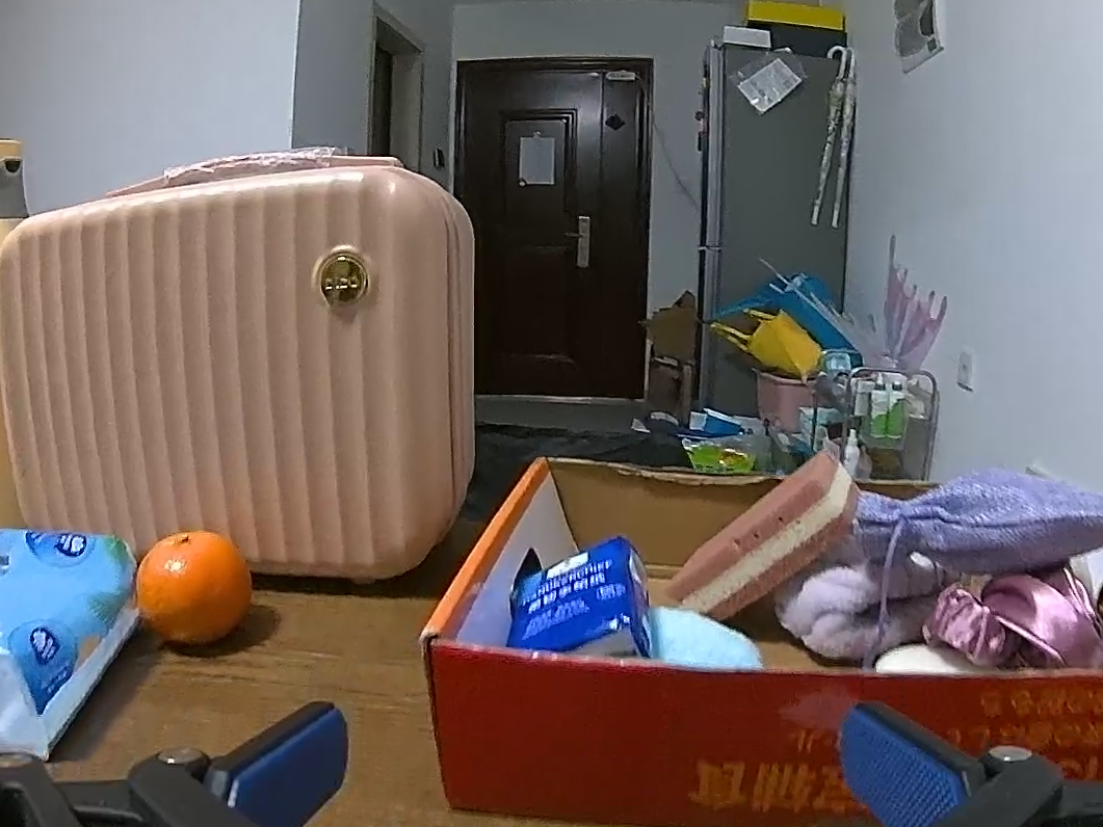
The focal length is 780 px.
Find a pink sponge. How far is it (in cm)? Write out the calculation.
Pixel: (768, 542)
Opposite edges: (735, 518), (787, 581)
Apparent size = sqrt((787 - 735)**2 + (581 - 518)**2) = 82 px
Actual size ~ 3.9 cm
Depth = focal length * actual size / apparent size = 780 * 3.9 / 82 = 37.1 cm
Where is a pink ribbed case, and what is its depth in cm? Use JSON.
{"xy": [238, 381], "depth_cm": 38.4}
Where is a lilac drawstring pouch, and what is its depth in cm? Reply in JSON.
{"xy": [997, 516], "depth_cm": 29.1}
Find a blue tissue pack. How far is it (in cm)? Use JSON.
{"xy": [576, 610], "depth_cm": 29.8}
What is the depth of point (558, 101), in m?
4.16
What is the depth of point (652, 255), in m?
4.47
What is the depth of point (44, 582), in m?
0.29
